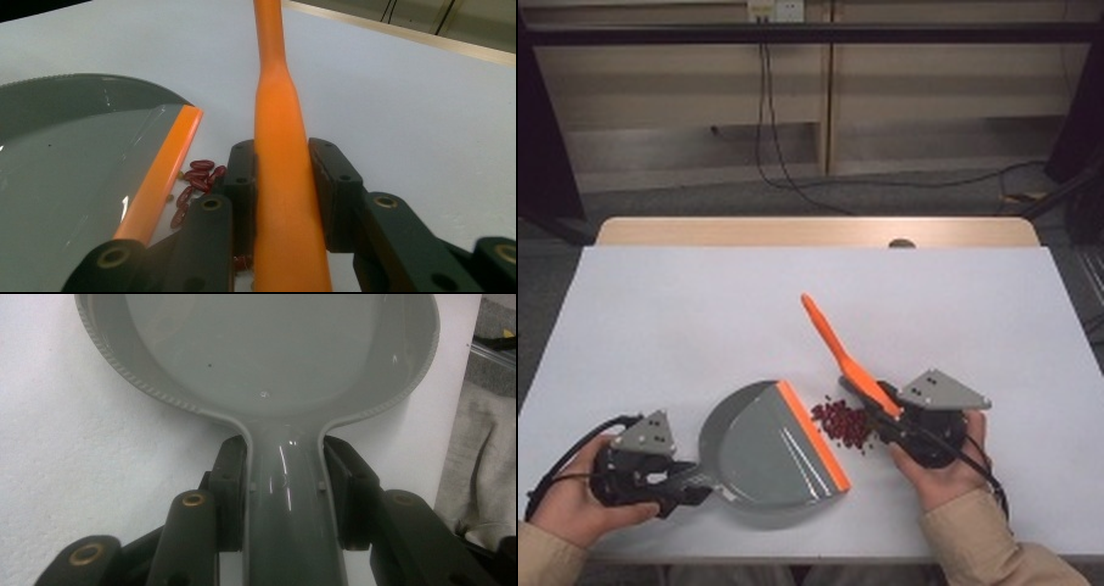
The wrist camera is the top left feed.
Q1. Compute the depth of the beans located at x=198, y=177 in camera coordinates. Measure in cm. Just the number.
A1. 17.5

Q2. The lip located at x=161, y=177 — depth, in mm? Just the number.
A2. 175

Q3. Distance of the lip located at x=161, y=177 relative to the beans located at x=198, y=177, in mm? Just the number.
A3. 25

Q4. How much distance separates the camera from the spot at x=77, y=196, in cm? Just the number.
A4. 16.4

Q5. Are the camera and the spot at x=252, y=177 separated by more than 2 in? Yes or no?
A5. Yes

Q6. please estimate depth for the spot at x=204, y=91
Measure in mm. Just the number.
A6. 247

